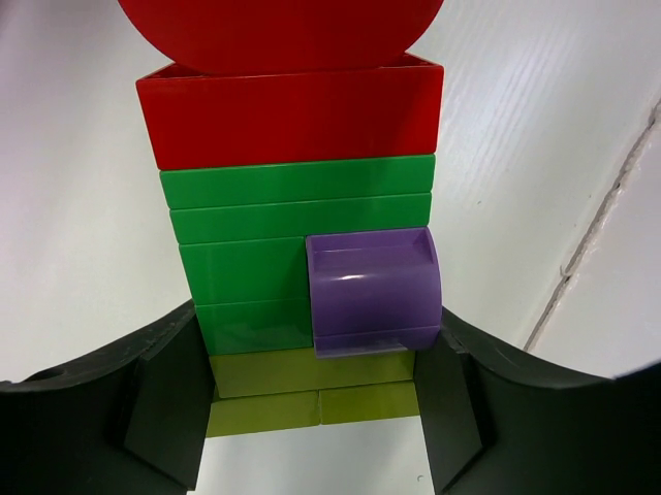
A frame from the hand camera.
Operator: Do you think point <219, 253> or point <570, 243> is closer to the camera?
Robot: point <219, 253>
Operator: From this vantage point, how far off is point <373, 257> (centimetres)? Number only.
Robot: 10.0
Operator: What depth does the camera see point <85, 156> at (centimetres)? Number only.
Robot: 20.9
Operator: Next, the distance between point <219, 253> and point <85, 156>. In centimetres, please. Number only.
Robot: 15.5
